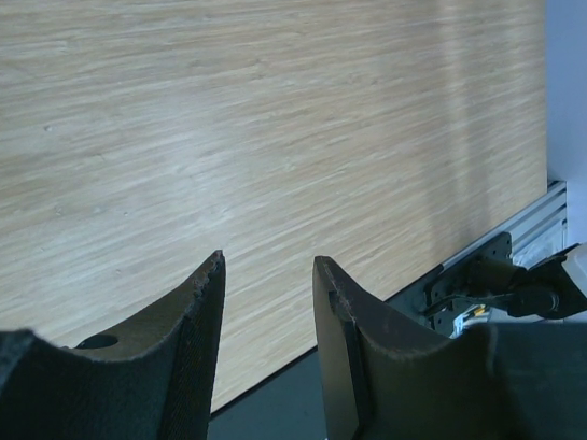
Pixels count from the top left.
Find the depth of the spot at x=334, y=174. Use meters.
Answer: 0.423
Does the spot at x=502, y=12 lie farther from the camera than the spot at x=8, y=102?
Answer: Yep
what is distance between the spot at x=77, y=88 and the spot at x=256, y=160
Use meters.
Answer: 0.150
Which is closer to the camera if you compare the spot at x=256, y=160 and the spot at x=22, y=186?
Answer: spot at x=22, y=186
Range to the spot at x=159, y=145? Use meters.
Answer: 0.313
Compute the depth of the spot at x=77, y=88 in camera coordinates. Use meters.
Answer: 0.273
